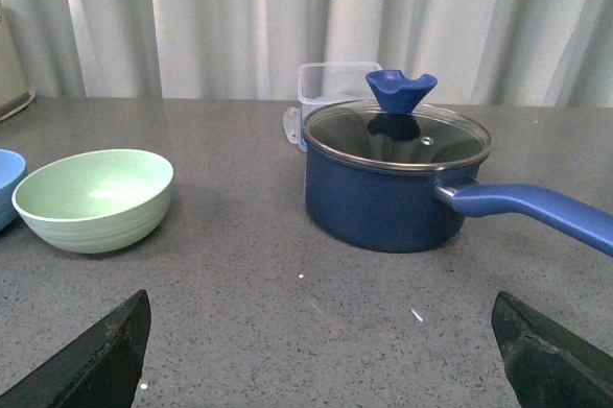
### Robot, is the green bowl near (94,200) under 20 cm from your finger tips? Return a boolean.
False

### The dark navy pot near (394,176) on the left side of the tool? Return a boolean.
False

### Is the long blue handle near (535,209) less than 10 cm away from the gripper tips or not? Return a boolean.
False

